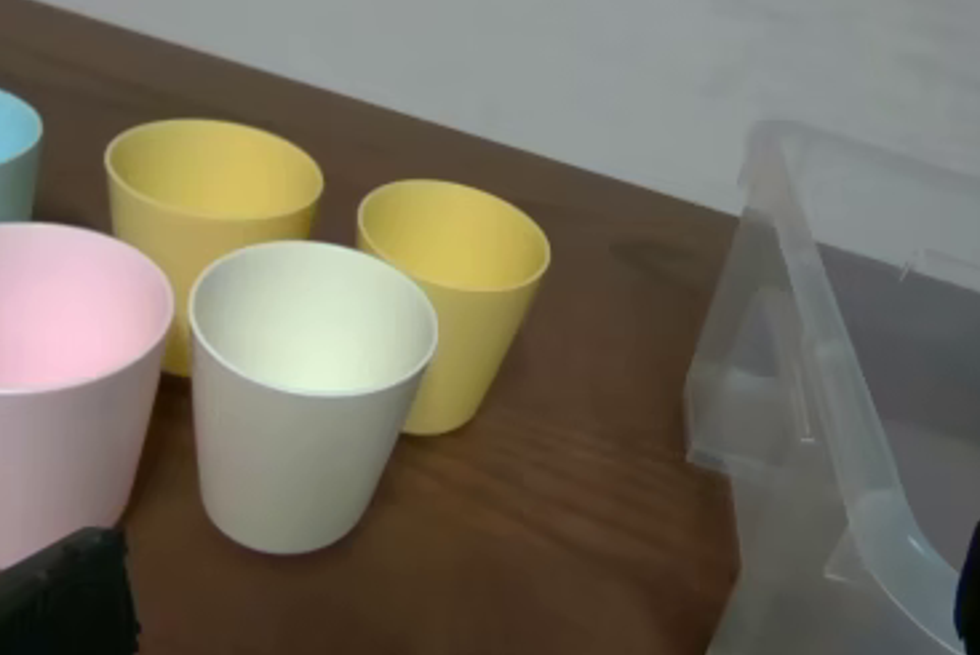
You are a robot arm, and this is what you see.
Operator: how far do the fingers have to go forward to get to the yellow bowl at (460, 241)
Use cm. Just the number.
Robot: 26.2
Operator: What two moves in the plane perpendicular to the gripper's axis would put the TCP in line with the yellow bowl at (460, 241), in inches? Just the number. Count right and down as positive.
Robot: -1.1, 3.2
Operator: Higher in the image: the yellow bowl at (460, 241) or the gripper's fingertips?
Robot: the yellow bowl at (460, 241)
